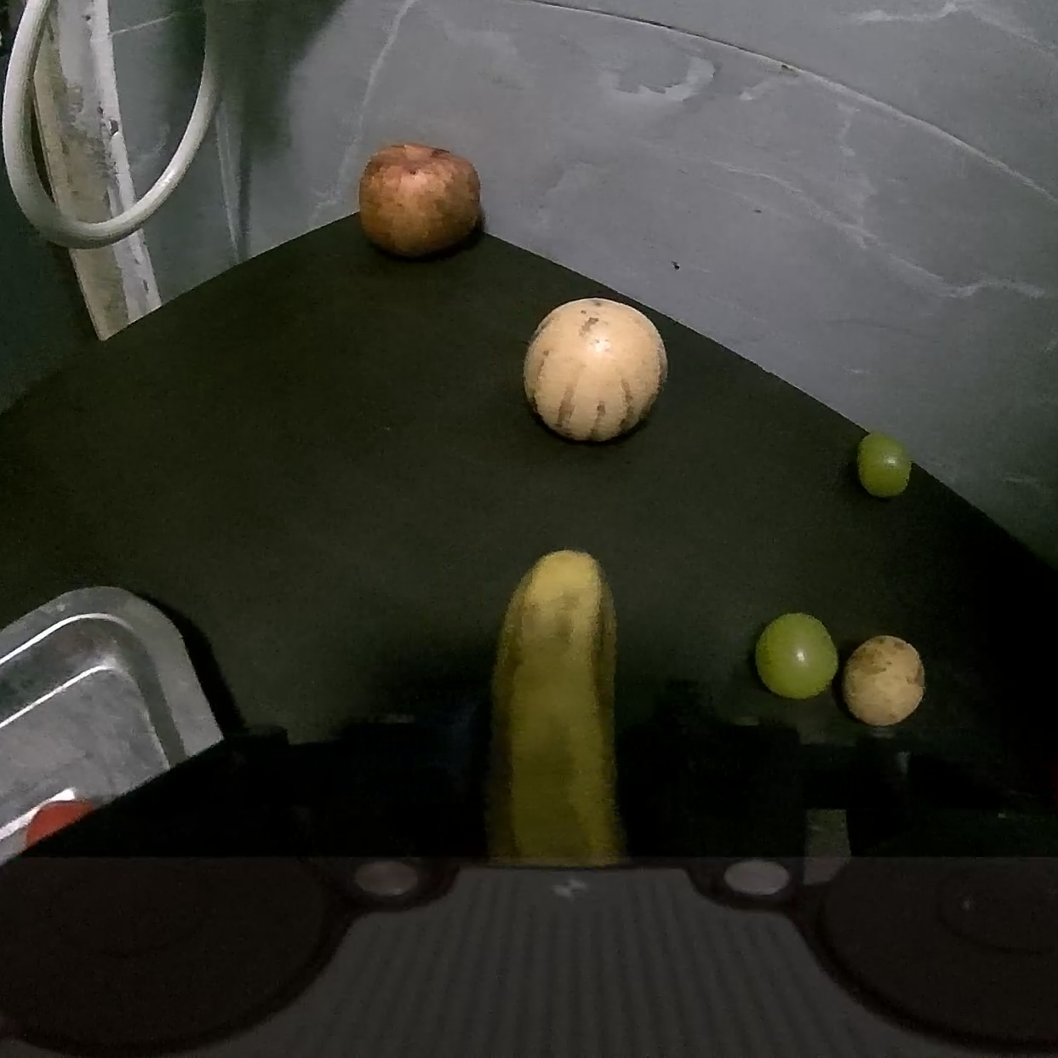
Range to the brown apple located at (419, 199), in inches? 10.4 in
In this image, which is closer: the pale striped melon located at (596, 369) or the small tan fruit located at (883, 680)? the small tan fruit
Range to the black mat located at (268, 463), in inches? 8.2 in
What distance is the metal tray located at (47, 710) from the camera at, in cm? 13.7 cm
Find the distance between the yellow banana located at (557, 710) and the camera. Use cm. 13.1 cm
